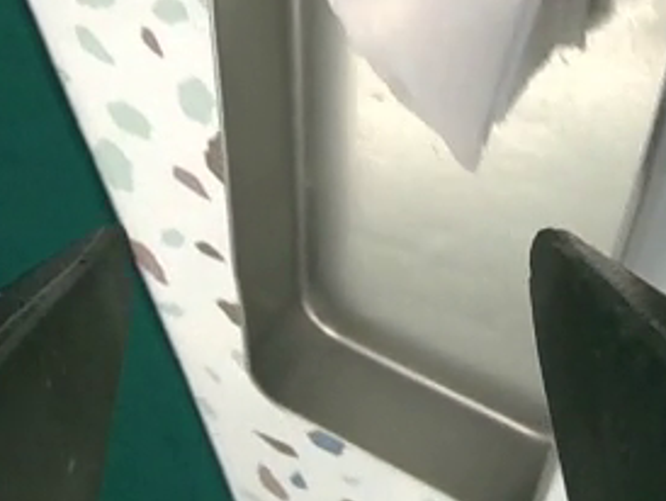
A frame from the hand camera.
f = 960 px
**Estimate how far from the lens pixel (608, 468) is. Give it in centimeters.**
11.1

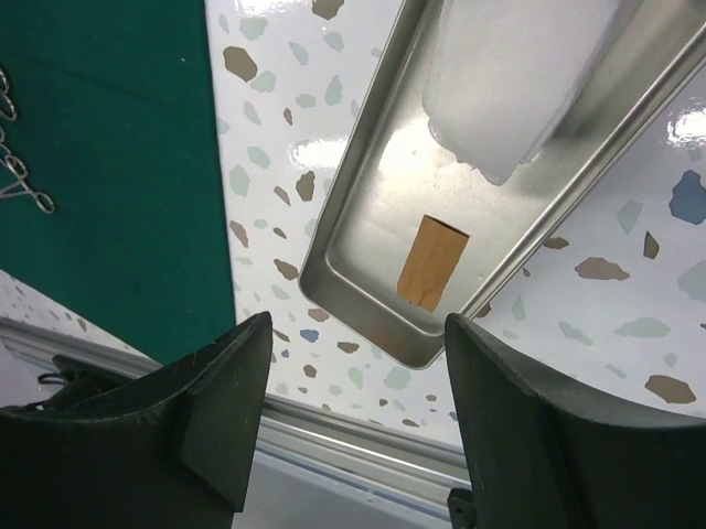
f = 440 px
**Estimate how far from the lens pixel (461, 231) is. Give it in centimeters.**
21.2

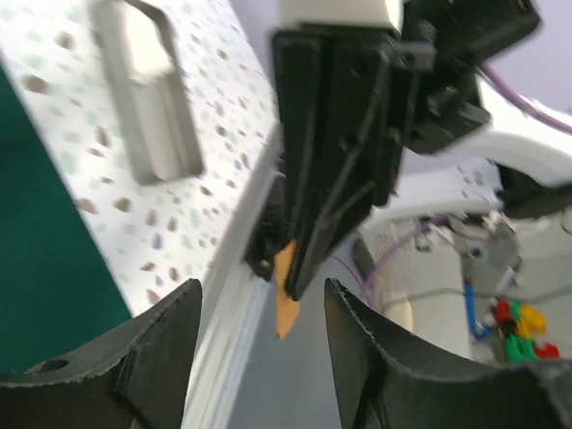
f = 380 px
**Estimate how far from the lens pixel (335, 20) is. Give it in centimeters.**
16.7

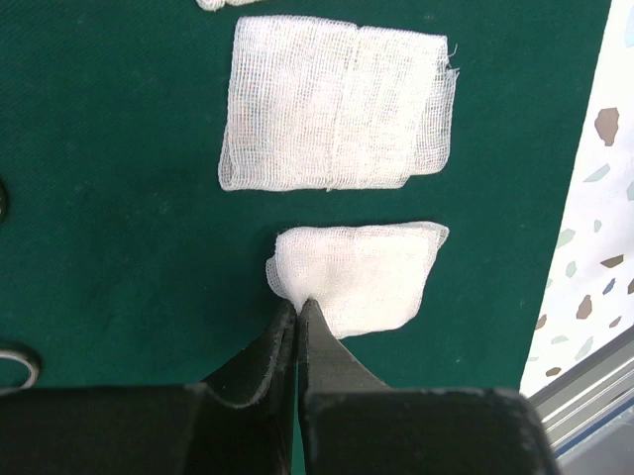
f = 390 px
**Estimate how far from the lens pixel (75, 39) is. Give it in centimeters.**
9.1

